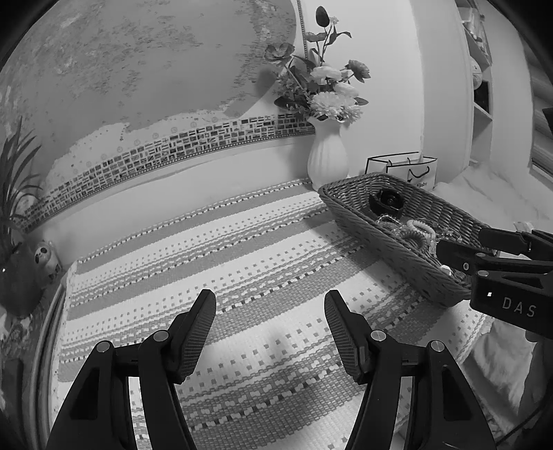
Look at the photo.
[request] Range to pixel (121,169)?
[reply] 13.7 in.
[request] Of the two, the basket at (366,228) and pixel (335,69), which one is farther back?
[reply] Pixel (335,69).
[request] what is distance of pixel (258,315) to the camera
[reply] 9.3 in.
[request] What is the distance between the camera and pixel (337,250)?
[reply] 12.3 in.
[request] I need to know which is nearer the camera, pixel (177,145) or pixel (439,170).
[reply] Pixel (177,145).
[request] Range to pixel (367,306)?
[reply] 8.8 in.
